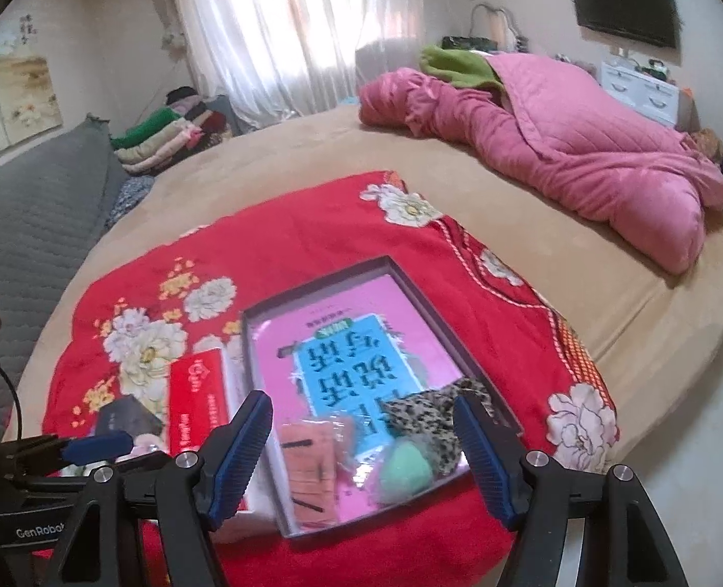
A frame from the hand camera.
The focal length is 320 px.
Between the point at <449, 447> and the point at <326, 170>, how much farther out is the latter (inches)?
23.9 in.
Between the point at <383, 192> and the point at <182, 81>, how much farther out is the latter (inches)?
50.8 in.
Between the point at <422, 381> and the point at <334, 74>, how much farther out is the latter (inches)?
78.2 in.
